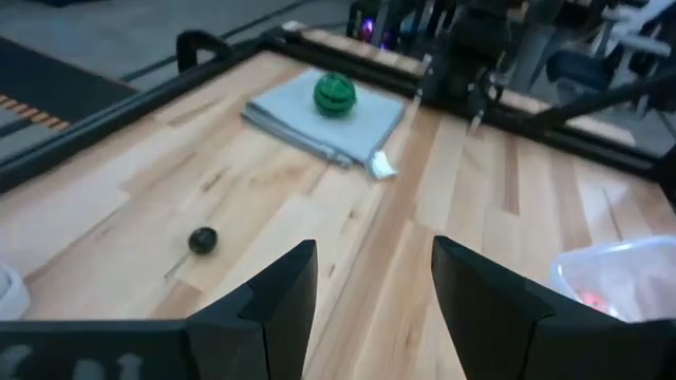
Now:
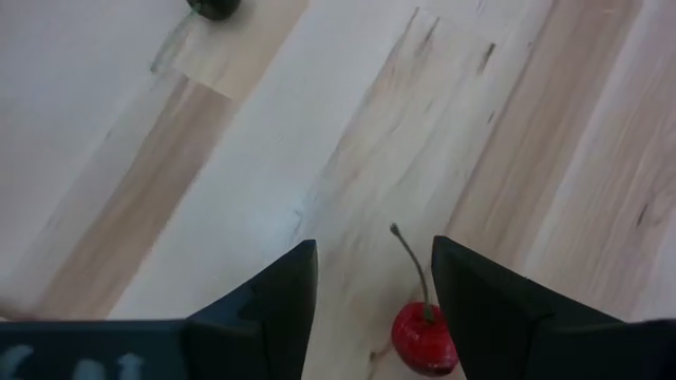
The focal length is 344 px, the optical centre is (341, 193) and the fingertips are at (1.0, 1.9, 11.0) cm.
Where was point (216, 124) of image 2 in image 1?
[193, 303]
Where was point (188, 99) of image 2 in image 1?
[181, 291]
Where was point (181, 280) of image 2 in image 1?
out of view
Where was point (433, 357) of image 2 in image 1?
out of view
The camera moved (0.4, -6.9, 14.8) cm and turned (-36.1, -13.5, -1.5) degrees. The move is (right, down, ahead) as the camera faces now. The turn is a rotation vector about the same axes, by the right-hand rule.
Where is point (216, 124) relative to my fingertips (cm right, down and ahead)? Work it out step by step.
Match in image 1: (193, 303)
Lens distortion: small
With the camera's turn undone = (193, 303) rotated by (36.1, 13.5, 1.5) degrees = (283, 75)
Shift in x = 283 - 216 = 67 px
Pixels from centre = 283 - 341 = -58 px
Depth = (focal length × move right - pixels from centre × move ahead) / shift = (344 × 0.4 - (-58) × 14.8) / 67 = (137.6 - (-858.4)) / 67 = 996 / 67 = 14.9 cm
Right of the camera = (x - centre x) × depth / focal length = (216 - 341) × 14.9 / 344 = -5.4 cm
Down from the camera = (y - centre y) × depth / focal length = (124 - 193) × 14.9 / 344 = -3.0 cm
Offset = (right, down, depth) - fingertips = (-5.4, -3.0, 14.9) - (1.0, 1.9, 11.0) = (-6.4, -4.9, 3.9) cm
Is that point where the fingertips would close? no
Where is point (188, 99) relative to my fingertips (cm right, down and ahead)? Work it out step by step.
Match in image 1: (181, 291)
Lens distortion: small
With the camera's turn undone = (181, 291) rotated by (36.1, 13.5, 1.5) degrees = (271, 63)
Shift in x = 271 - 188 = 83 px
Pixels from centre = 271 - 341 = -70 px
Depth = (focal length × move right - pixels from centre × move ahead) / shift = (344 × 0.4 - (-70) × 14.8) / 83 = (137.6 - (-1036)) / 83 = 1173.6 / 83 = 14.1 cm
Right of the camera = (x - centre x) × depth / focal length = (188 - 341) × 14.1 / 344 = -6.3 cm
Down from the camera = (y - centre y) × depth / focal length = (99 - 193) × 14.1 / 344 = -3.9 cm
Offset = (right, down, depth) - fingertips = (-6.3, -3.9, 14.1) - (1.0, 1.9, 11.0) = (-7.3, -5.8, 3.1) cm
Is that point where the fingertips would close? no
